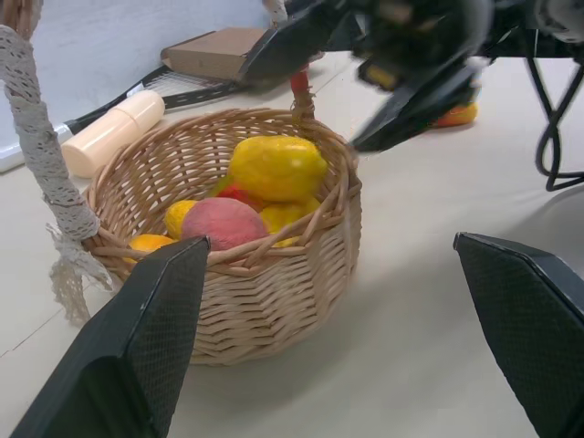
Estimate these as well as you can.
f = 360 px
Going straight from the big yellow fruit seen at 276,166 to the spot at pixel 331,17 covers 12.5 cm.
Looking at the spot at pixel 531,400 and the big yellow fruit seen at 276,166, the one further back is the big yellow fruit seen at 276,166.
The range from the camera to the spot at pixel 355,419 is 21.1 cm.
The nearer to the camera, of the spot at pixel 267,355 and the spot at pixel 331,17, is the spot at pixel 331,17.
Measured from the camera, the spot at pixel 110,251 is 19.1 cm away.
